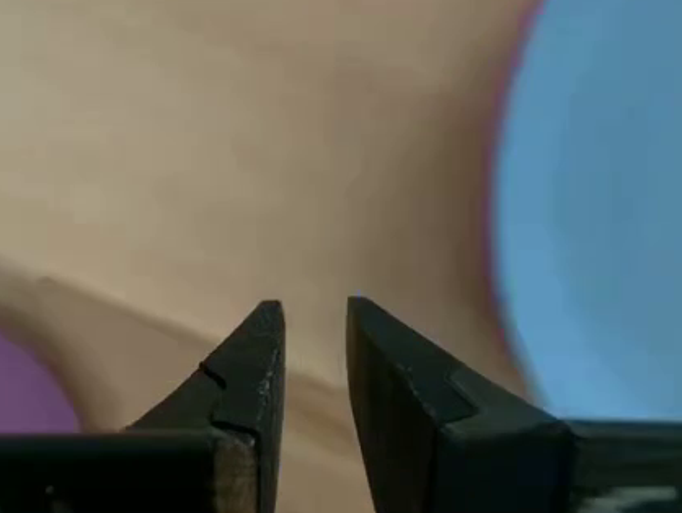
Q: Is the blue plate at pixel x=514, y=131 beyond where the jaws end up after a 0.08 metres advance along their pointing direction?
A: No
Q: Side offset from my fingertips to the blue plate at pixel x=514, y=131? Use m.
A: 0.05 metres to the right
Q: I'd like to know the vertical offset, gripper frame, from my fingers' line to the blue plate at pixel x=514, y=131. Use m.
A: 0.03 metres up
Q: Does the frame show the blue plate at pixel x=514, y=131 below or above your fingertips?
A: Above
